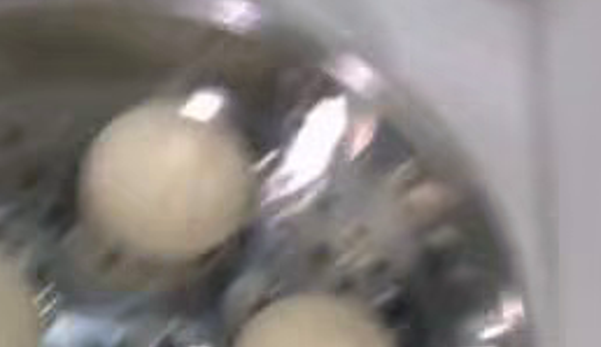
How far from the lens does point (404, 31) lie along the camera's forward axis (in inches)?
28.98

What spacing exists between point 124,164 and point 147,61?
6.9cm

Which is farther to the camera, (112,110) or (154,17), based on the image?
(112,110)

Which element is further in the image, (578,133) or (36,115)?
(578,133)

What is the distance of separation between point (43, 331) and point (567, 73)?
22.27 inches

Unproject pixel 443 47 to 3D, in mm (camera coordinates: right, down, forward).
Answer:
(141, -122, 743)

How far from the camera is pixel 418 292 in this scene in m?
0.39

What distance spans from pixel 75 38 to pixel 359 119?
0.449 feet

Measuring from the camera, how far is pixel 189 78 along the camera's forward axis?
408mm

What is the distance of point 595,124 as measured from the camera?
64.0cm

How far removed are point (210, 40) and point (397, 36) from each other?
37.4 centimetres

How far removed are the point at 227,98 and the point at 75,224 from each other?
0.10 m

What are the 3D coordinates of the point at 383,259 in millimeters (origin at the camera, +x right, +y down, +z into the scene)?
(45, 46, 403)

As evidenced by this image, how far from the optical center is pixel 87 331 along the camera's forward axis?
1.123 ft

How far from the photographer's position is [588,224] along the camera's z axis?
605 mm

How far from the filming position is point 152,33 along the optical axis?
0.38 meters

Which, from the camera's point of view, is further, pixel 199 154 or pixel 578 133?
pixel 578 133

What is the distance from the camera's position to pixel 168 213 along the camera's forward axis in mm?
347

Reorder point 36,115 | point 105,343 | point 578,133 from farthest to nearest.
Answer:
1. point 578,133
2. point 36,115
3. point 105,343

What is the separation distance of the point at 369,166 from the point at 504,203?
288 millimetres

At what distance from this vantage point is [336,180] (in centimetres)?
42.1

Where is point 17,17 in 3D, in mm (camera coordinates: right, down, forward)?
(-115, -63, 342)

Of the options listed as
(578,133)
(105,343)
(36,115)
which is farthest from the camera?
(578,133)
